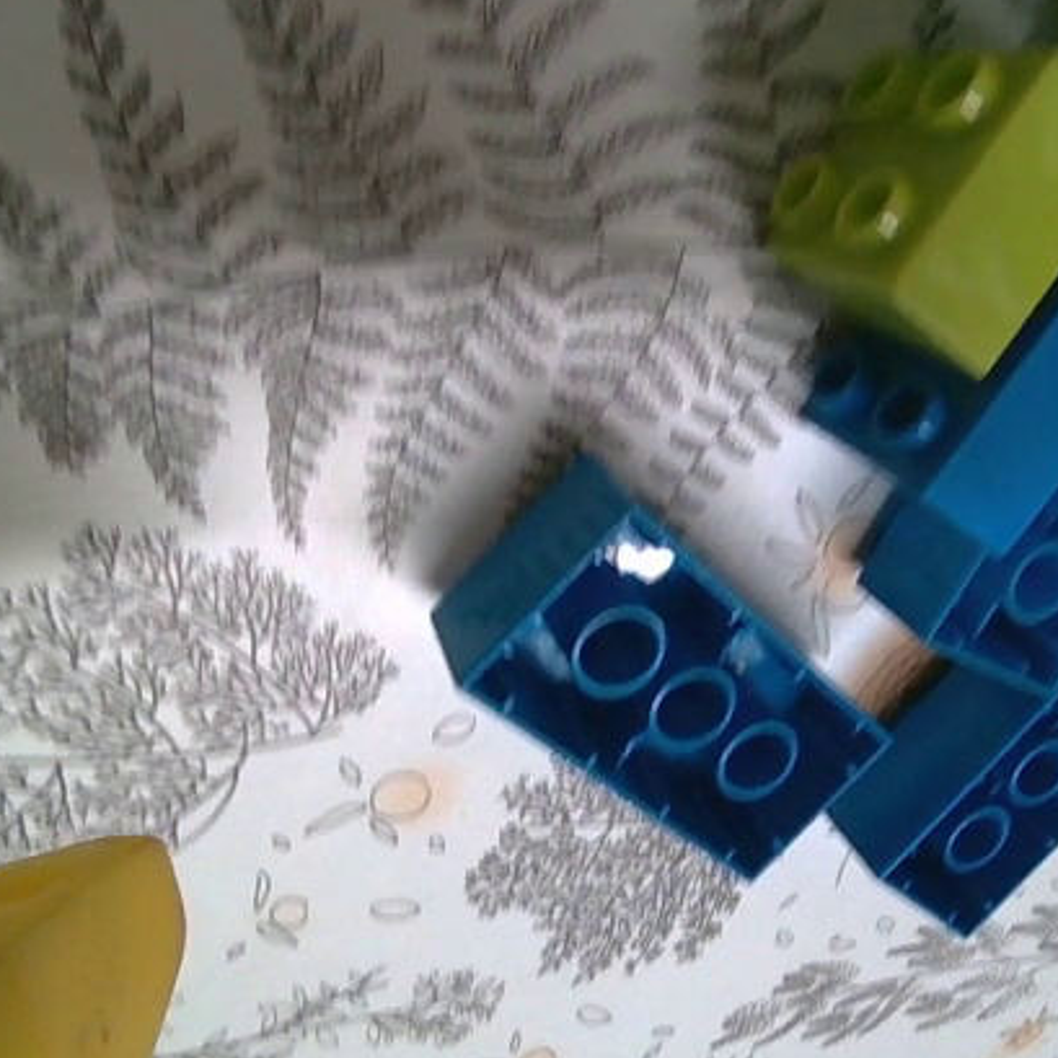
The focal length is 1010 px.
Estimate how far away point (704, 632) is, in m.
0.139
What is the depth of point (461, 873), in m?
0.164
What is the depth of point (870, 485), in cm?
16.2
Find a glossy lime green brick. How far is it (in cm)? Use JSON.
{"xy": [973, 169], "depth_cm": 11.1}
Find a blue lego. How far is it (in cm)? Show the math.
Pixel: (588, 627)
Endpoints: (579, 764), (734, 597)
Size in the image = sqrt((734 - 579)^2 + (764 - 597)^2) = 228 px
Real size ≈ 3.0 cm
Distance from the camera = focal length * real size / size in the image = 1010 * 3.0 / 228 = 13.3 cm
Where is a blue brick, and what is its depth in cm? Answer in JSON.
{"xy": [997, 769], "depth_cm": 17.2}
